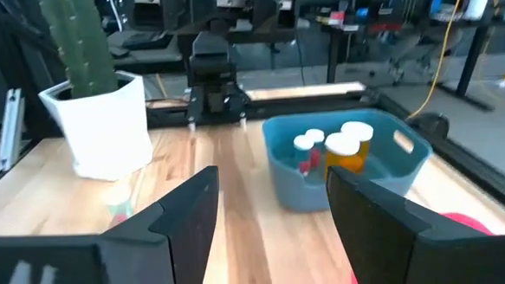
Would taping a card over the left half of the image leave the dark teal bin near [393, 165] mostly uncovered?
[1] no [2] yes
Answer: 2
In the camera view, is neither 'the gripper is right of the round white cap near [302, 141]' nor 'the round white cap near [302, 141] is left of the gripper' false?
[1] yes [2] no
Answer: 2
